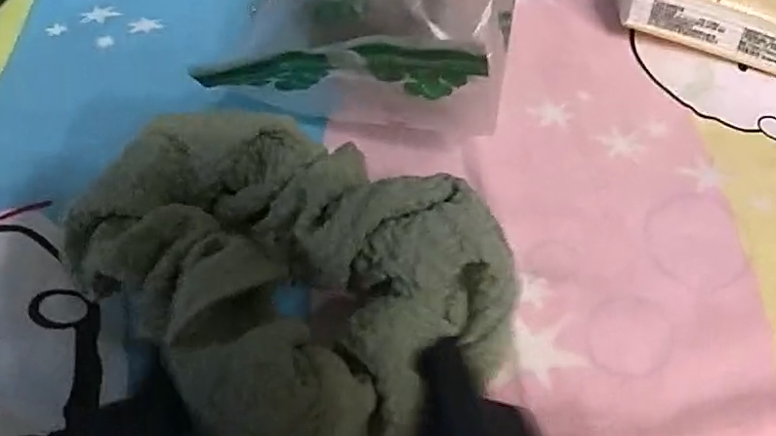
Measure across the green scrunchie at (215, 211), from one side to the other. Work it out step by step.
Actual size ≈ 5.7 cm
Edge pixels: (186, 401), (394, 177)
Apparent size = sqrt((394 - 186)^2 + (401 - 177)^2) = 306 px
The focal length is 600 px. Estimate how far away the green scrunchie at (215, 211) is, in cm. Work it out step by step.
Distance from the camera = focal length * actual size / apparent size = 600 * 5.7 / 306 = 11.2 cm
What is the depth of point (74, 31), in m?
0.203
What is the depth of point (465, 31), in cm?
12.3
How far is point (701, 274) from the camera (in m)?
0.134
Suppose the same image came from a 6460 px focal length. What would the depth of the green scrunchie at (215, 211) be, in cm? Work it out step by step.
Distance from the camera = focal length * actual size / apparent size = 6460 * 5.7 / 306 = 120.3 cm
